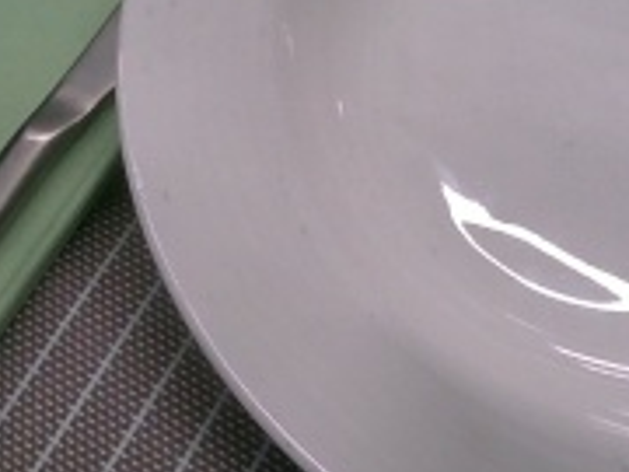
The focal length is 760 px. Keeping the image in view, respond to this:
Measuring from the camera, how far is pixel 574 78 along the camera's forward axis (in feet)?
0.58

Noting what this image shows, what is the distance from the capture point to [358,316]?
14.2cm

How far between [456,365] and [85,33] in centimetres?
11.8

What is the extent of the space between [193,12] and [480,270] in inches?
3.15

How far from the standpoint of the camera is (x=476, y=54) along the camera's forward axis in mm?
177

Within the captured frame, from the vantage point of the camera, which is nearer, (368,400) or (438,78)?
(368,400)

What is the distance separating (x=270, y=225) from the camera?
0.473ft

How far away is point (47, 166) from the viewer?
0.564 ft

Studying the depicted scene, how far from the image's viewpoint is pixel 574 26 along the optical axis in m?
0.18

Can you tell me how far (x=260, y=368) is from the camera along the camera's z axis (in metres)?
0.13

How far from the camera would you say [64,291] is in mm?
167

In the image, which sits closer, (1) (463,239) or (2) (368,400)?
(2) (368,400)

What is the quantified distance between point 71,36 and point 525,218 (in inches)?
4.57

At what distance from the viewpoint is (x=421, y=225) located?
16.5 centimetres

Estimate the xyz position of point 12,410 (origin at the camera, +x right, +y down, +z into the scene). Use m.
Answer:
(-0.065, 0.038, 0.158)

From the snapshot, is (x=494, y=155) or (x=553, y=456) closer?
(x=553, y=456)

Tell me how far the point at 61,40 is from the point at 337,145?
0.08 m

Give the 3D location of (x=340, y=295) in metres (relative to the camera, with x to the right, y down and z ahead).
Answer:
(0.004, 0.011, 0.143)

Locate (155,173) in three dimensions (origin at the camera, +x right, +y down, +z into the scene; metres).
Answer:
(-0.030, -0.012, 0.141)

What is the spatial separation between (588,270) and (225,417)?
8.1 cm
